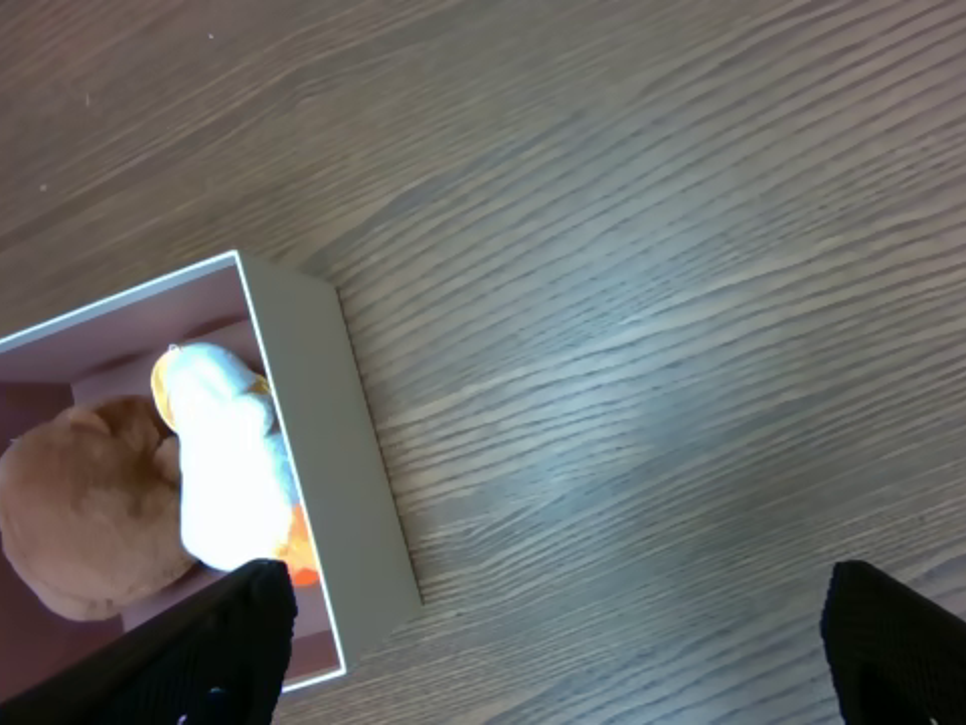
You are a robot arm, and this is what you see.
Which direction, right or left, would you tug the box located at (180, 315) to get it nearer the middle of the image? Answer: right
Should a planner that only sees the left half of the picture be able to grasp the brown plush toy? Answer: yes
